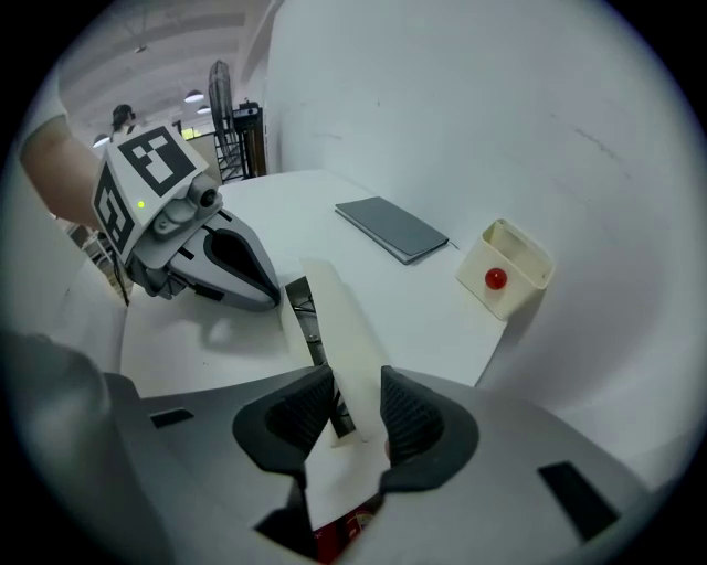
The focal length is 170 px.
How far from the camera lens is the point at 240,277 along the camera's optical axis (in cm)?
13.8

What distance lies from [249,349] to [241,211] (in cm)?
34.7

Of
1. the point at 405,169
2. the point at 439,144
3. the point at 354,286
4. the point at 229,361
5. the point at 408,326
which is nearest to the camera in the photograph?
the point at 229,361

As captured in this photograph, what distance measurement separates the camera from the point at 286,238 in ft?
0.936

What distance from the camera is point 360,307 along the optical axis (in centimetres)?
21.0

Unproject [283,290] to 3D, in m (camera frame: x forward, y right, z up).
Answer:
(0.183, -0.081, -0.010)

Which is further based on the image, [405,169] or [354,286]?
[405,169]

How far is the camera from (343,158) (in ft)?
1.695

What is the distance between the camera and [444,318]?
0.212 meters

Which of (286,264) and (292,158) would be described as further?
(292,158)

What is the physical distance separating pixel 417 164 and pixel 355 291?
13.34 inches

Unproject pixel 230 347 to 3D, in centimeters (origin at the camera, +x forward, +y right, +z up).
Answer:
(14.9, -13.3, -7.0)

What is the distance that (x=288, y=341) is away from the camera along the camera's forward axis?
16.1cm

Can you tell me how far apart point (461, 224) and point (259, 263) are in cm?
37.1

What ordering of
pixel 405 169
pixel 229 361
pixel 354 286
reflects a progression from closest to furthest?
pixel 229 361
pixel 354 286
pixel 405 169

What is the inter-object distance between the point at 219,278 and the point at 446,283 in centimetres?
30.4

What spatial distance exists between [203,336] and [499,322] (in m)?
0.411

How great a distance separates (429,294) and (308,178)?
0.551 m

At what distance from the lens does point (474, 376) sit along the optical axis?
6.21 inches

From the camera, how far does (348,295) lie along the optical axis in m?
0.221

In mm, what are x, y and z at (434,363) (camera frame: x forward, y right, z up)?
(169, 92, -93)

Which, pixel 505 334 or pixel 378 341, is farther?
pixel 505 334

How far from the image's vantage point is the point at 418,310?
21.6 centimetres
